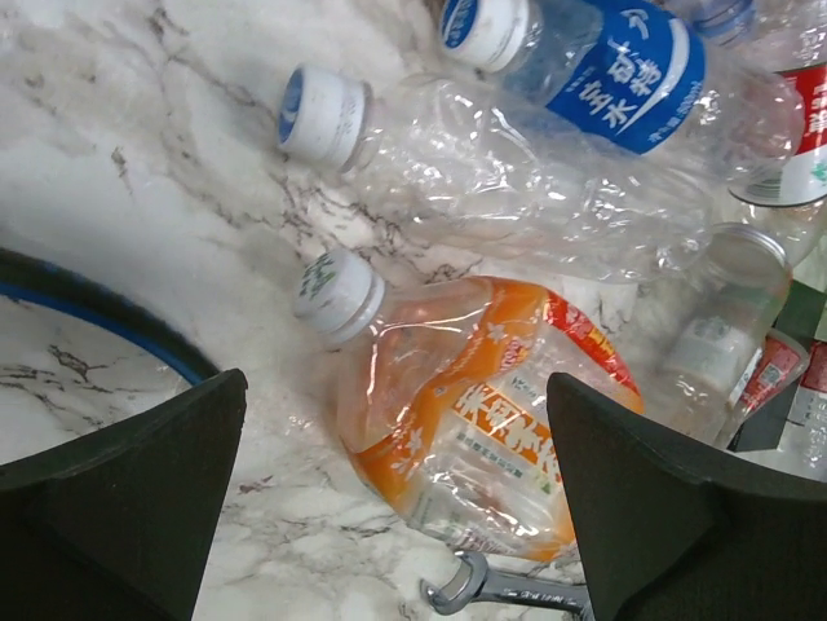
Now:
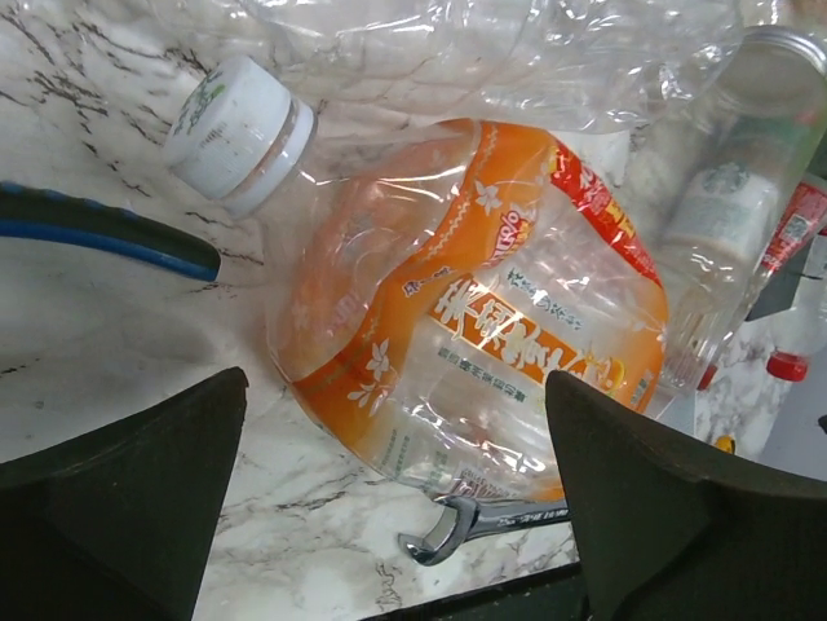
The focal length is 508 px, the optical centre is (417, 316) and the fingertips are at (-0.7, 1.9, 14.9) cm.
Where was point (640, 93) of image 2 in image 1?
[644, 261]
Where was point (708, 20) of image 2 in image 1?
[689, 226]
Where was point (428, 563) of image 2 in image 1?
[442, 611]
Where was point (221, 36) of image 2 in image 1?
[382, 200]
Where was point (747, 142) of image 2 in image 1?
[728, 302]
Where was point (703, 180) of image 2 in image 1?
[694, 326]
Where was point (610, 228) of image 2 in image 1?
[594, 348]
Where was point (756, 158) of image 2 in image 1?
[735, 315]
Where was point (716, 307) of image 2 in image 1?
[698, 427]
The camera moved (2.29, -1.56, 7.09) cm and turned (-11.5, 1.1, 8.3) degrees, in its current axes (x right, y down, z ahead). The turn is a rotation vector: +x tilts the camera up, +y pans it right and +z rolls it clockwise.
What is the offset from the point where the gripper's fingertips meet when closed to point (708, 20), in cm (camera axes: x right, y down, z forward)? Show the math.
In image 1: (689, 226)
Lens distortion: small
Without the rotation = (689, 226) rotated by (11.5, -1.1, -8.3) degrees = (670, 76)
Disparity in y = 76 - 20 = 56 px
Pixels from centre = 76 - 316 = -240 px
Depth = (focal length * move down - pixels from centre * move ahead) / disparity = (508 * (-1.56) - (-240) * 7.09) / 56 = (-792.48 - (-1701.6)) / 56 = 909.12 / 56 = 16.2 cm
Right of the camera ≈ 9.4 cm
Down from the camera ≈ -9.6 cm
Offset = (right, down, depth) - fingertips = (9.4, -9.6, 16.2) - (-0.7, 1.9, 14.9) = (10.1, -11.5, 1.3) cm
Would the fingertips close on that exact spot? no
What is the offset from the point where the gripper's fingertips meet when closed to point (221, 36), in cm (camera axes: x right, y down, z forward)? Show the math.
In image 1: (382, 200)
Lens distortion: small
Without the rotation = (382, 200) rotated by (11.5, -1.1, -8.3) degrees = (344, 94)
Disparity in x = 344 - 221 = 123 px
Pixels from centre = 344 - 417 = -73 px
Depth = (focal length * move right - pixels from centre * move ahead) / disparity = (508 * 2.29 - (-73) * 7.09) / 123 = (1163.32 - (-517.57)) / 123 = 1680.89 / 123 = 13.7 cm
Right of the camera = (x - centre x) * depth / focal length = (221 - 417) * 13.7 / 508 = -5.3 cm
Down from the camera = (y - centre y) * depth / focal length = (36 - 316) * 13.7 / 508 = -7.6 cm
Offset = (right, down, depth) - fingertips = (-5.3, -7.6, 13.7) - (-0.7, 1.9, 14.9) = (-4.6, -9.5, -1.2) cm
Would the fingertips close on that exact spot? no
